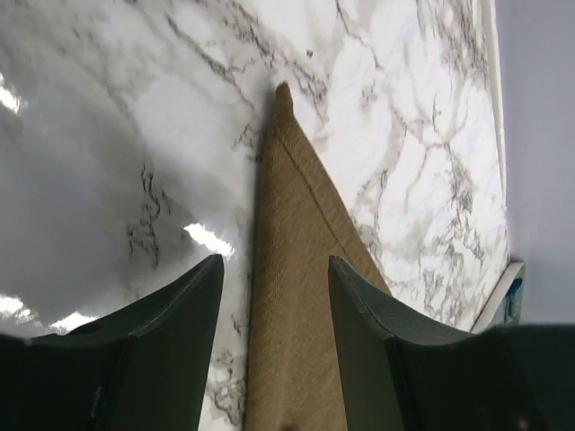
| forward distance from the jaw tips along the gripper's pointing direction to the large brown square cloth napkin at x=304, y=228 | 38 mm |
| the large brown square cloth napkin offset left or right of the jaws | 14 mm right |
